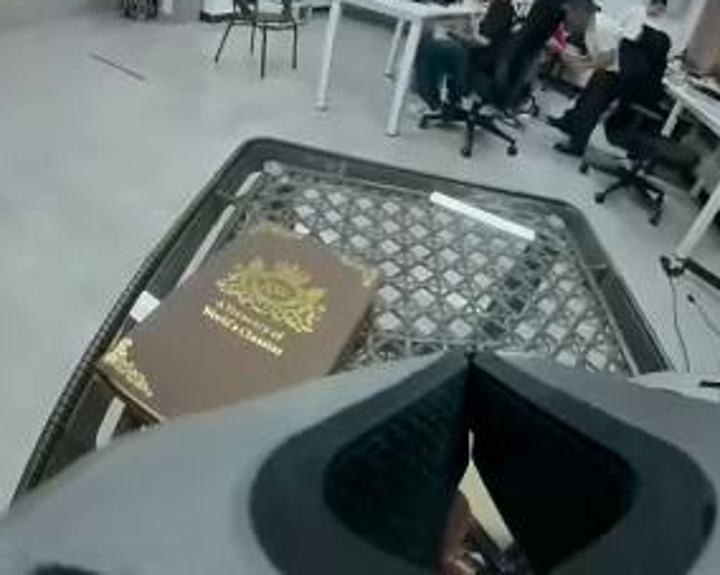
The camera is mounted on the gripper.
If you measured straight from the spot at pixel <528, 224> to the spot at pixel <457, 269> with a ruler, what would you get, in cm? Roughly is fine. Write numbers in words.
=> Nineteen centimetres.
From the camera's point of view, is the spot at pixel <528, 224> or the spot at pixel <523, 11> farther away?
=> The spot at pixel <523, 11>.
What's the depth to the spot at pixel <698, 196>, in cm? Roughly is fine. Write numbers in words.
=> Two hundred twenty-nine centimetres.
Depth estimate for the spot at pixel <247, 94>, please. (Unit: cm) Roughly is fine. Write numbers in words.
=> Two hundred twenty centimetres.
